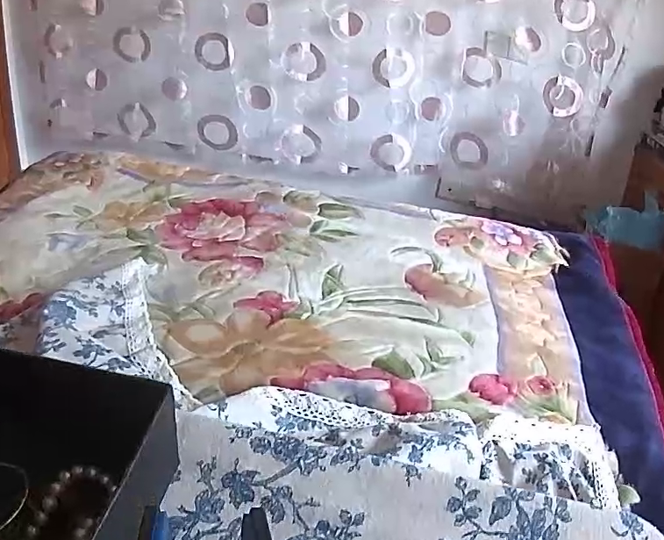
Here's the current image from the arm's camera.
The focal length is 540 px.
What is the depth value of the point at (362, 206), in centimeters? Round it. 130 centimeters or so.
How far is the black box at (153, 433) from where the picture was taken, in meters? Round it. 0.20 meters.
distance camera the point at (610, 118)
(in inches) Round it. 71 inches or so.
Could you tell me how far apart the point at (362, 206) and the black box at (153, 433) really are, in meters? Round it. Straight line: 1.13 meters.
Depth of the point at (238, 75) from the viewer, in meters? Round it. 1.92 meters or so.
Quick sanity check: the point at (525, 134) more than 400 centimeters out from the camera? no
